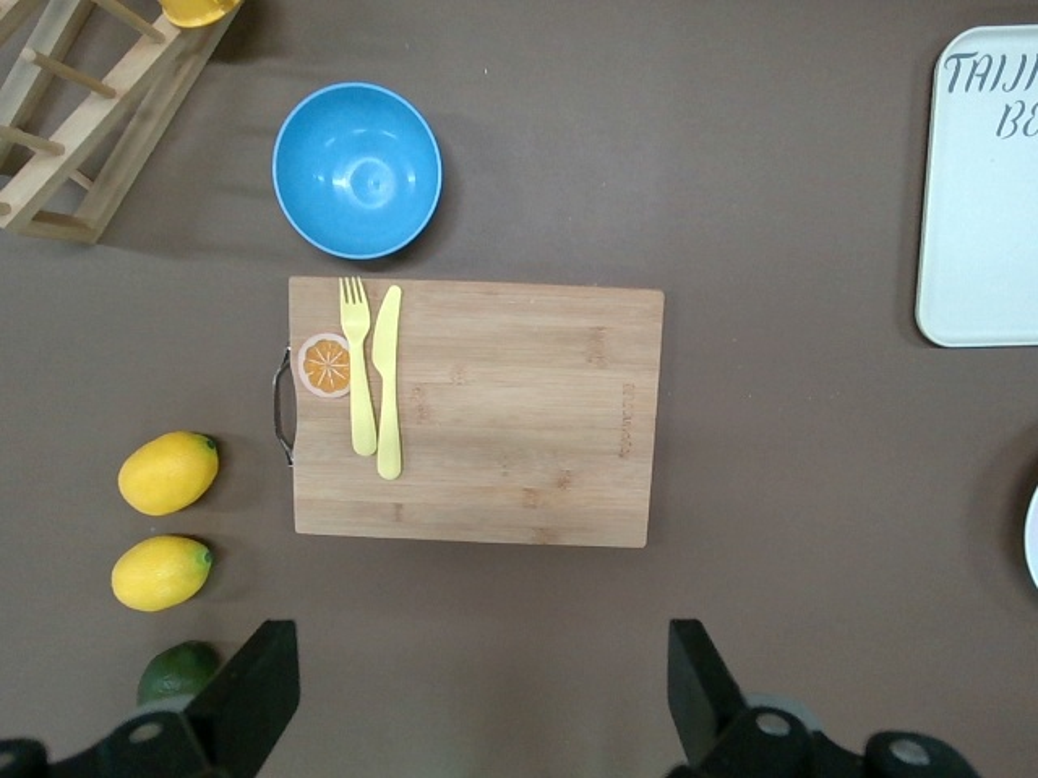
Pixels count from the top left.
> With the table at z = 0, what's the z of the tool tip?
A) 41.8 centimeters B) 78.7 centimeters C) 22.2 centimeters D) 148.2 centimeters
A)
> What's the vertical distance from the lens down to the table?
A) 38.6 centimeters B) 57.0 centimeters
B)
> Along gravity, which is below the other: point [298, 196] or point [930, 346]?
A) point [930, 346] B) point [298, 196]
A)
